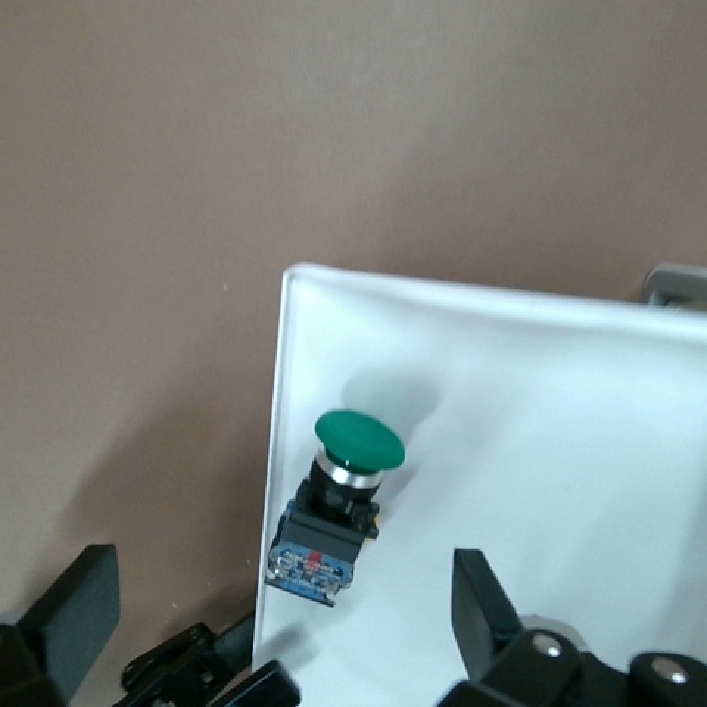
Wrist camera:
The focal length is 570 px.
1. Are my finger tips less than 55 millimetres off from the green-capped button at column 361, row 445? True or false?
False.
